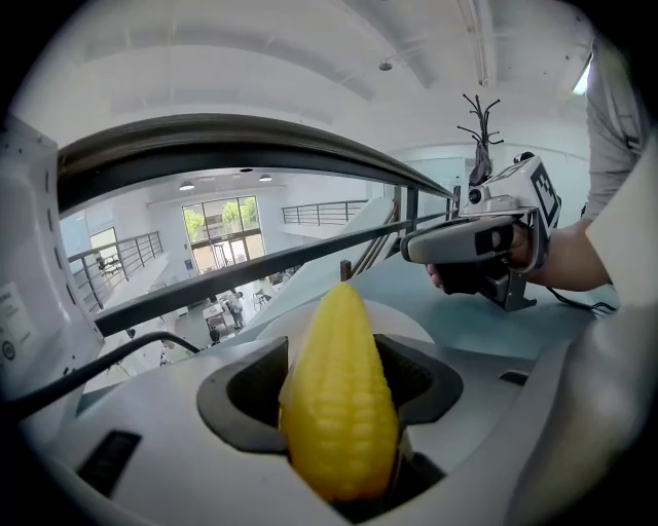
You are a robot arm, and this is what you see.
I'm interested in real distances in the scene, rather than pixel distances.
A straight line from the spot at [341, 199] to the spot at [296, 293] would be 12.3 ft long.
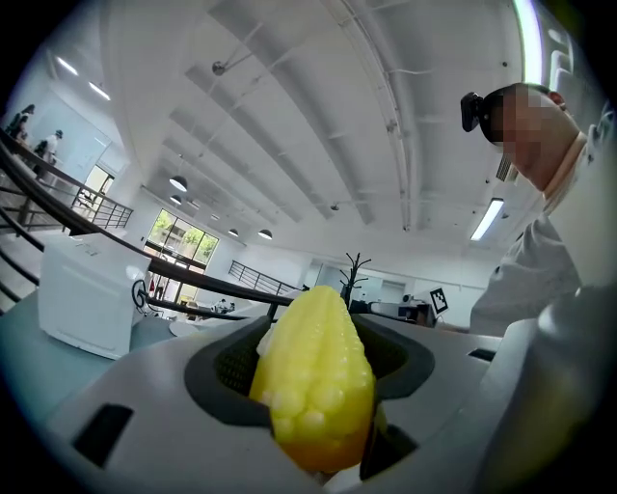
A straight line from the spot at [237, 154] to the spot at [359, 212] would be 12.1 ft long.
